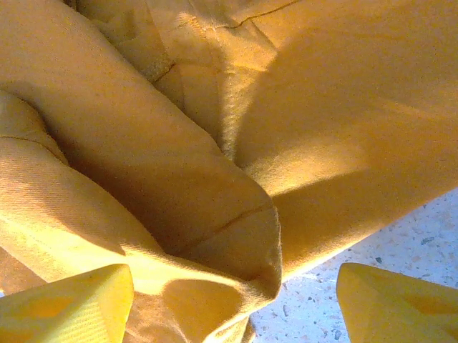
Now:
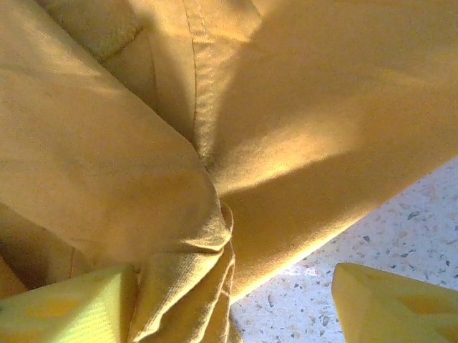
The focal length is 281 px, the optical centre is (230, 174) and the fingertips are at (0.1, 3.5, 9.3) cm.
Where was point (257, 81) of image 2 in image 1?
[272, 106]
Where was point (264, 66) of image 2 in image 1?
[278, 92]
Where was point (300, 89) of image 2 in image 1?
[310, 115]
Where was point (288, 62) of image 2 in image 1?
[299, 90]
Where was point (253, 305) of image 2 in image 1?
[269, 313]
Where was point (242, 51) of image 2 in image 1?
[259, 80]
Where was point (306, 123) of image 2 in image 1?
[314, 146]
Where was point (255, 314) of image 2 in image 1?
[271, 321]
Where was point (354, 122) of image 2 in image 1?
[359, 147]
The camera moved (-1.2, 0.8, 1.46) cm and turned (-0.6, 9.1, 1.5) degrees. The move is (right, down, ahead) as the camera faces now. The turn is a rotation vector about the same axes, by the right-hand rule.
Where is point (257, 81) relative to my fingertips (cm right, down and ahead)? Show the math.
Match in image 1: (272, 106)
Lens distortion: small
Corrected for the turn = (272, 106) rotated by (0.6, -9.1, -1.5) degrees = (225, 103)
Shift in x = 225 - 257 = -32 px
Pixels from centre = 225 - 230 = -5 px
Depth = (focal length * move right - pixels from centre * move ahead) / shift = (281 * (-1.2) - (-5) * 1.46) / (-32) = (-337.2 - (-7.3)) / (-32) = -329.9 / (-32) = 10.3 cm
Right of the camera = (x - centre x) * depth / focal length = (257 - 230) * 10.3 / 281 = 1.0 cm
Down from the camera = (y - centre y) * depth / focal length = (81 - 174) * 10.3 / 281 = -3.4 cm
From the fingertips = (right, down, depth) - fingertips = (1.0, -3.4, 10.3) - (0.1, 3.5, 9.3) = (0.9, -6.9, 1.0) cm
Between the fingers? no
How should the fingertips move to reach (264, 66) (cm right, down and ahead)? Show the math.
Match in image 1: (278, 92)
Lens distortion: small
Corrected for the turn = (278, 92) rotated by (0.6, -9.1, -1.5) degrees = (231, 89)
Shift in x = 231 - 264 = -33 px
Pixels from centre = 231 - 230 = 1 px
Depth = (focal length * move right - pixels from centre * move ahead) / shift = (281 * (-1.2) - 1 * 1.46) / (-33) = (-337.2 - 1.46) / (-33) = -338.66 / (-33) = 10.3 cm
Right of the camera = (x - centre x) * depth / focal length = (264 - 230) * 10.3 / 281 = 1.2 cm
Down from the camera = (y - centre y) * depth / focal length = (66 - 174) * 10.3 / 281 = -4.0 cm
From the fingertips = (right, down, depth) - fingertips = (1.2, -4.0, 10.3) - (0.1, 3.5, 9.3) = (1.1, -7.5, 1.0) cm
Between the fingers? no
